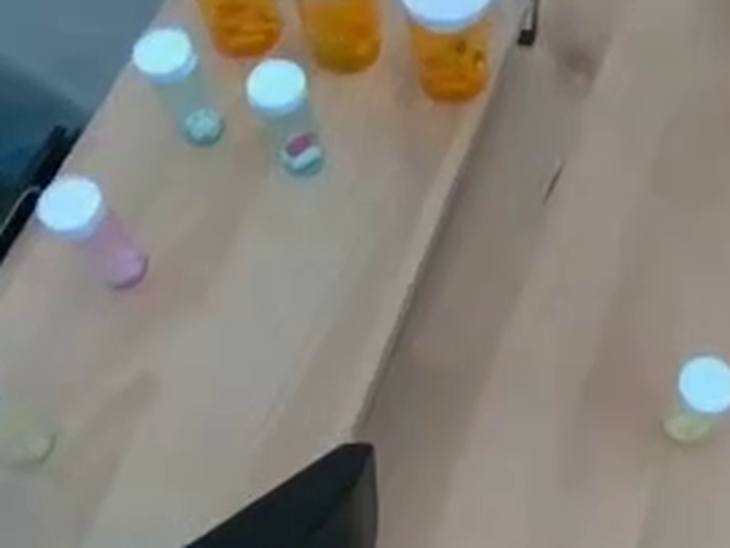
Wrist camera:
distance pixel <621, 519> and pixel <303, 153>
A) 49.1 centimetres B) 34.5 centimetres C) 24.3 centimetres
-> C
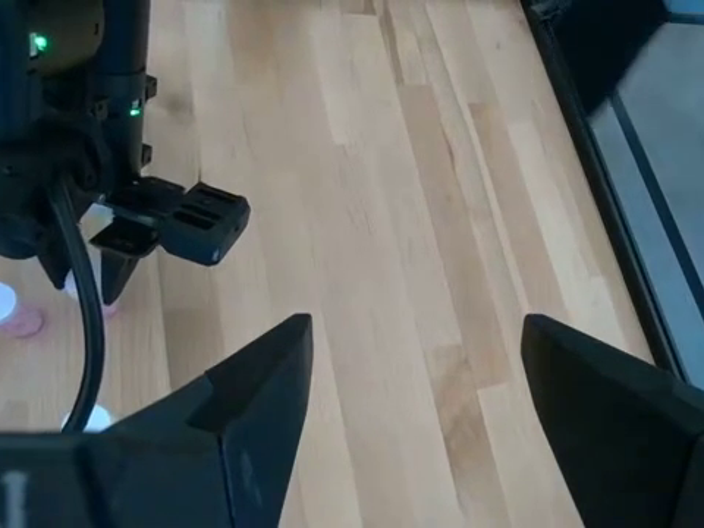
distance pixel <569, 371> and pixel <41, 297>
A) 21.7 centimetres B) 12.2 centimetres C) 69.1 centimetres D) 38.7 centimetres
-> D
